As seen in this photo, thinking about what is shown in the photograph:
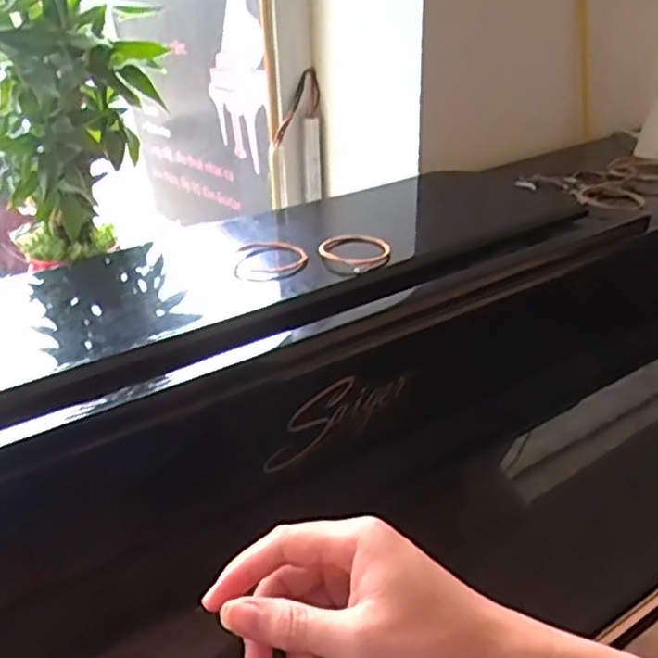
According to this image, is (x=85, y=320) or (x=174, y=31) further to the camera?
(x=174, y=31)

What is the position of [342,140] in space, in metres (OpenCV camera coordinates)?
(0.017, -0.233, 0.862)

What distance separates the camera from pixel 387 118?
78.8cm

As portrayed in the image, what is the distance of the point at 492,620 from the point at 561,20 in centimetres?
76.5

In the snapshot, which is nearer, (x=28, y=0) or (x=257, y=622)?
(x=257, y=622)

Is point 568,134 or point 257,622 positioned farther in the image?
point 568,134

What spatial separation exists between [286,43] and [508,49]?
0.311 metres

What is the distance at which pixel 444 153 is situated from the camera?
1132 mm

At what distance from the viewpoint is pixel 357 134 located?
32.93 inches

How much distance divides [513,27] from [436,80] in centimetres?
15.8

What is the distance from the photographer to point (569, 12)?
2.748ft

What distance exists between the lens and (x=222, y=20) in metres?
1.244

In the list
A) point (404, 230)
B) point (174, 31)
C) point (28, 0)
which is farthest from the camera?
point (174, 31)

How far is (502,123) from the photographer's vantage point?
1.009m

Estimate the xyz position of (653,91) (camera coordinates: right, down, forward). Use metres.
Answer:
(0.362, -0.265, 0.777)

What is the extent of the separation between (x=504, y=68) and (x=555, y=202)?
0.358 meters

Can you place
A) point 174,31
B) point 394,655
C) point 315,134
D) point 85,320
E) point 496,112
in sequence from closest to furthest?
point 394,655
point 85,320
point 315,134
point 496,112
point 174,31

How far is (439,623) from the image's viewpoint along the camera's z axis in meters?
0.313

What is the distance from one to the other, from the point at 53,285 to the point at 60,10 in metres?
0.253

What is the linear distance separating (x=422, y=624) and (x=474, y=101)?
2.862 feet

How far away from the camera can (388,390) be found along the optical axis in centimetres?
51.7

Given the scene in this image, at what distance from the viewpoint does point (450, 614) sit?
1.033ft

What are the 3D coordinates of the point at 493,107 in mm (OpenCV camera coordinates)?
(237, -319, 1007)
